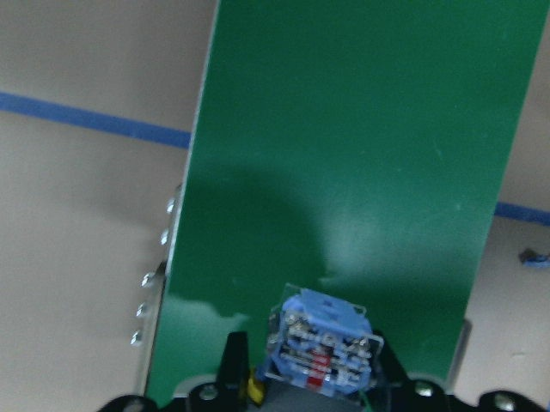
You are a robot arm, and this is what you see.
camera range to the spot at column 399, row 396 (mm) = 114
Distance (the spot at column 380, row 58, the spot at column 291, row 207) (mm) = 77
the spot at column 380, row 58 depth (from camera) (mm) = 176
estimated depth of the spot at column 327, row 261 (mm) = 186
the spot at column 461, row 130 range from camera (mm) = 186
